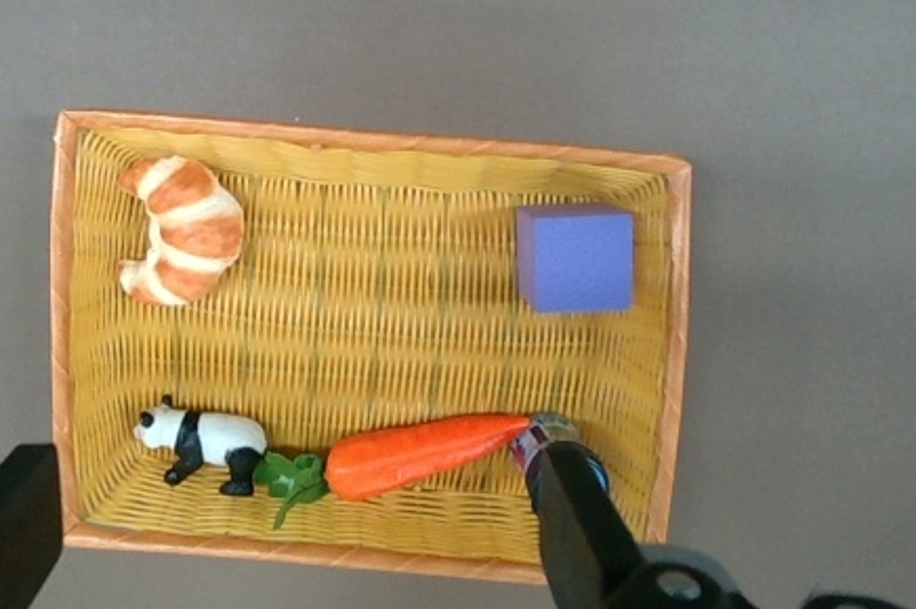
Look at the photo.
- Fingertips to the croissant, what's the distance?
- Around 36.6 cm.
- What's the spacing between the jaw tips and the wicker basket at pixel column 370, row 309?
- Around 40.7 cm.
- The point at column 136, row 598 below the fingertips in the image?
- Yes.
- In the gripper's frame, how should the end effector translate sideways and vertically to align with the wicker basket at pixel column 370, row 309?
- Right by 2.3 cm / down by 5.9 cm.
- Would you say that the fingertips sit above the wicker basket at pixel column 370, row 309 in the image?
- No.
